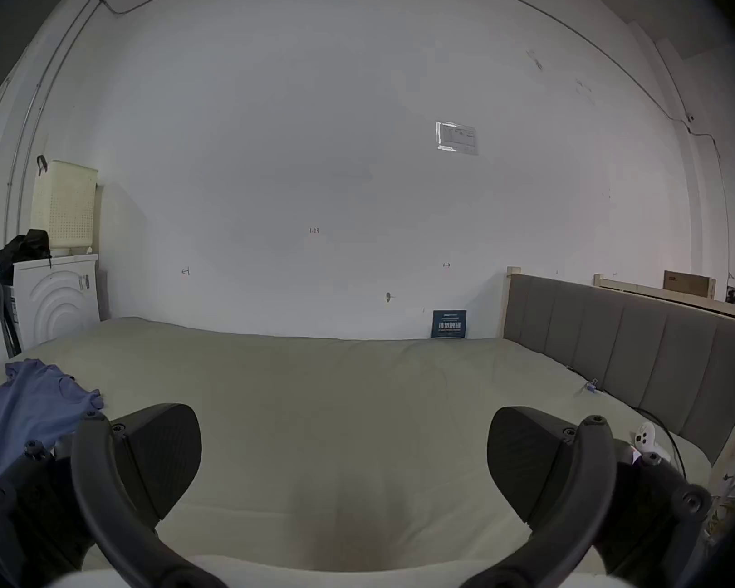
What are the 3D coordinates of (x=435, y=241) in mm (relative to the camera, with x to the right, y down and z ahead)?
(313, -239, 1143)

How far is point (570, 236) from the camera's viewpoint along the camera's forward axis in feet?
4.04

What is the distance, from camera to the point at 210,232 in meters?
1.02

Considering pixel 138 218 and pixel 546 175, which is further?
pixel 546 175

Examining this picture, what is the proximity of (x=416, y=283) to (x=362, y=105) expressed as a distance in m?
0.88

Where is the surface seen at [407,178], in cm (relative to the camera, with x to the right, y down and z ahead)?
(18.8, -51.7, 108.4)

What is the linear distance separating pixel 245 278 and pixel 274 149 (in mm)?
606

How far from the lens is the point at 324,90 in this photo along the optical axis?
0.96m

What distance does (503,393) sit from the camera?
624 mm

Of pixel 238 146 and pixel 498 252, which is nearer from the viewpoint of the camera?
pixel 238 146

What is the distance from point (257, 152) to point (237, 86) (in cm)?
43.1

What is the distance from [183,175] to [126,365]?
0.92m

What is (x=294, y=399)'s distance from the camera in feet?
1.95

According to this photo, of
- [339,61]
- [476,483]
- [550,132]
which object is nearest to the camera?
[476,483]

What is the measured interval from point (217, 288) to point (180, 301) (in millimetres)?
232

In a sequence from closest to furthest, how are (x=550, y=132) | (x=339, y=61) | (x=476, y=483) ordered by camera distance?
1. (x=476, y=483)
2. (x=339, y=61)
3. (x=550, y=132)

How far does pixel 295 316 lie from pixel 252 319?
0.674 ft

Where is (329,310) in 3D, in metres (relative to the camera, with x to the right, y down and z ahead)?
(-0.168, 0.072, 1.135)

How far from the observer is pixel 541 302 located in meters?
0.88

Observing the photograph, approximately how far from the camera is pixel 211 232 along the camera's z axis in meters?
1.02

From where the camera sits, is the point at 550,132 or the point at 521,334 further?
the point at 550,132

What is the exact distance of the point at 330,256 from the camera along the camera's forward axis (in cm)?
110.0

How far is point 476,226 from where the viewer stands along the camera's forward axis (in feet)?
3.79
